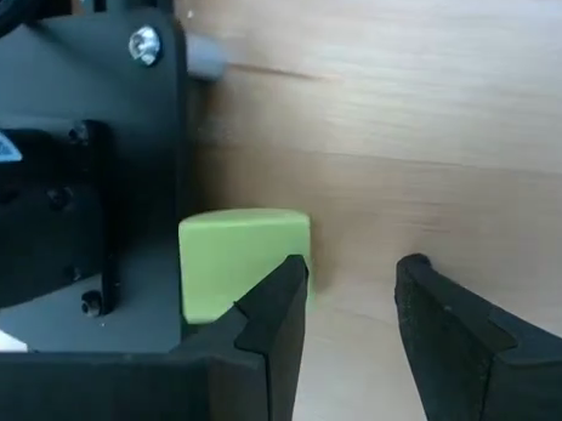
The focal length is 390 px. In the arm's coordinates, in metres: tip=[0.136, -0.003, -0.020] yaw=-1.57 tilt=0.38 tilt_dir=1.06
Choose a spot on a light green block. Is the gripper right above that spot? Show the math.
Light green block: at (240, 266)
Spot straight below the gripper: (343, 274)
Error right in the picture ≈ -0.024 m
Error up in the picture ≈ 0.004 m
Picture right, in the arm's axes = (cos(yaw), sin(yaw)) = (cos(-1.57), sin(-1.57)) = (0.001, -1.000)
Picture up, in the arm's axes = (-sin(yaw), cos(yaw)) = (1.000, 0.001)
Move = error right * picture right + error up * picture up = -0.024 * (0.001, -1.000) + 0.004 * (1.000, 0.001) = (0.004, 0.024) m
Target = tip + move = (0.136, -0.003) + (0.004, 0.024) = (0.140, 0.021) m
Distance to move = sqrt(0.004^2 + 0.024^2) = 0.024 m
Lined up (within 0.02 m)? 0.024 >= 0.02, so no
